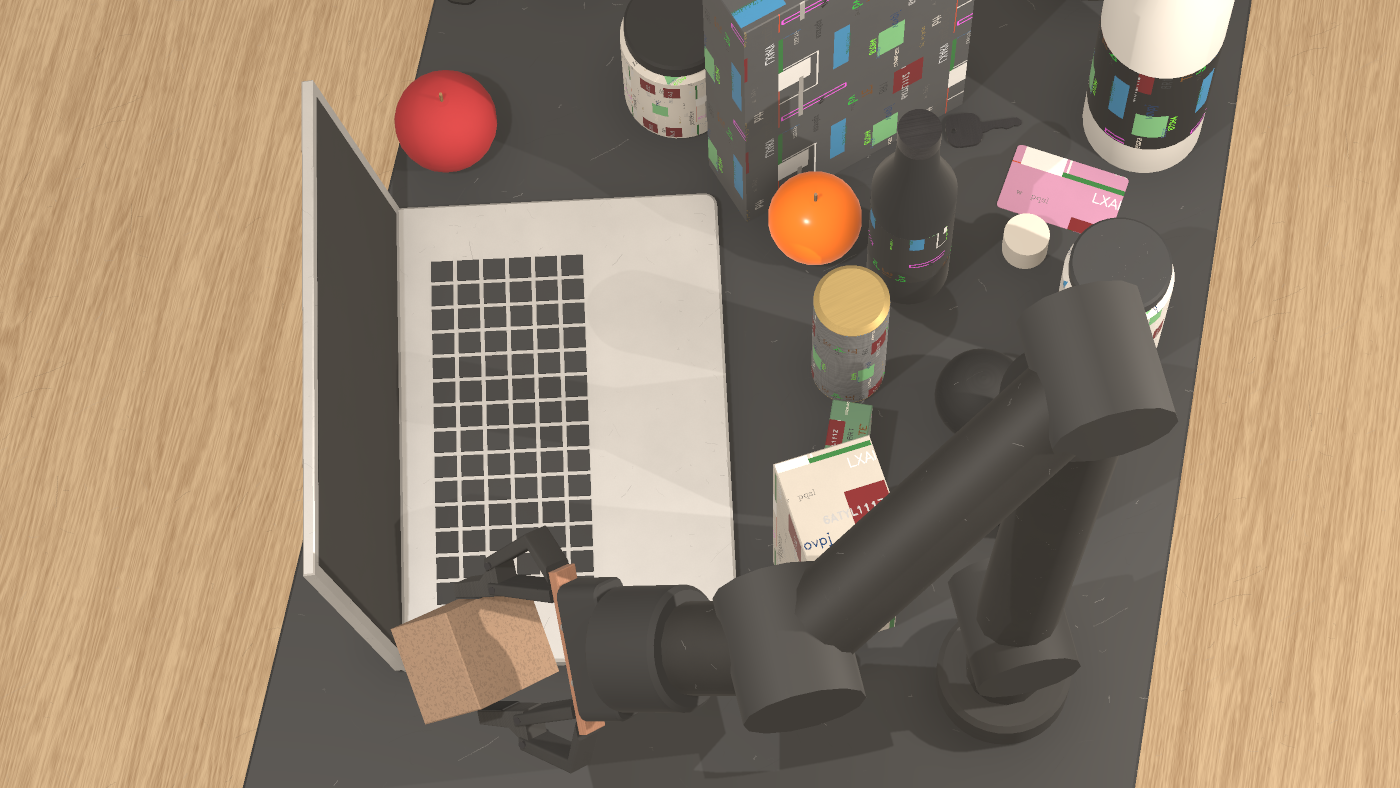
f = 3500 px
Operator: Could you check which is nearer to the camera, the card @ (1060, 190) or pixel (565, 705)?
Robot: Pixel (565, 705)
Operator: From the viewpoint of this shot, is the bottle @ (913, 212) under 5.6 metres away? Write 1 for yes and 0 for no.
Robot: 1
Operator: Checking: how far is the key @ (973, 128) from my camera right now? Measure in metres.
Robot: 2.60 metres
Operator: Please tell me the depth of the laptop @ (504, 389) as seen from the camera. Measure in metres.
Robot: 2.52 metres
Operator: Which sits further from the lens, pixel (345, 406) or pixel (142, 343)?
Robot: Pixel (142, 343)
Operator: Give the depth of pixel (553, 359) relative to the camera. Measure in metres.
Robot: 2.53 metres
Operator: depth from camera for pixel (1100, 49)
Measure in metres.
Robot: 2.48 metres
